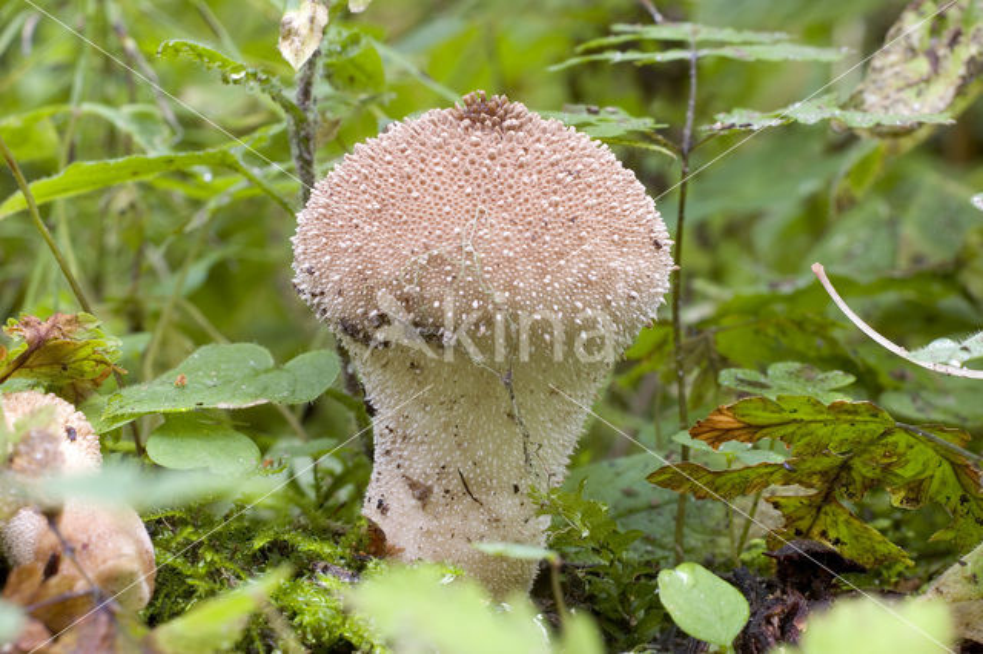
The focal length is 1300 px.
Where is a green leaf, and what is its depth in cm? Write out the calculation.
Position in the image: (710, 52)
Edge pixels: (550, 68), (842, 52)
Size in the image = √((842 - 550)² + (68 - 52)²) = 292 px
Actual size ≈ 4.6 cm
Distance from the camera = focal length · actual size / size in the image = 1300 · 4.6 / 292 = 20.5 cm
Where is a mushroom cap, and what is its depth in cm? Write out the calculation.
Position in the image: (481, 227)
Edge pixels: (300, 227), (665, 231)
Size in the image = √((665 - 300)² + (231 - 227)²) = 365 px
Actual size ≈ 4.5 cm
Distance from the camera = focal length · actual size / size in the image = 1300 · 4.5 / 365 = 16.0 cm
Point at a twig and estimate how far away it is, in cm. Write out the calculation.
Position in the image: (678, 292)
Edge pixels: (678, 559), (691, 39)
Size in the image = √((691 - 678)² + (559 - 39)²) = 520 px
Actual size ≈ 7.6 cm
Distance from the camera = focal length · actual size / size in the image = 1300 · 7.6 / 520 = 19.0 cm
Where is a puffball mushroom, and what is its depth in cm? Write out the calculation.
Position in the image: (478, 313)
Edge pixels: (460, 562), (496, 97)
Size in the image = √((496 - 460)² + (562 - 97)²) = 466 px
Actual size ≈ 5.8 cm
Distance from the camera = focal length · actual size / size in the image = 1300 · 5.8 / 466 = 16.2 cm
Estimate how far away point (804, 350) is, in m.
0.221
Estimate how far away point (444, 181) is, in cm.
15.7
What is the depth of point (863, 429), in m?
0.165
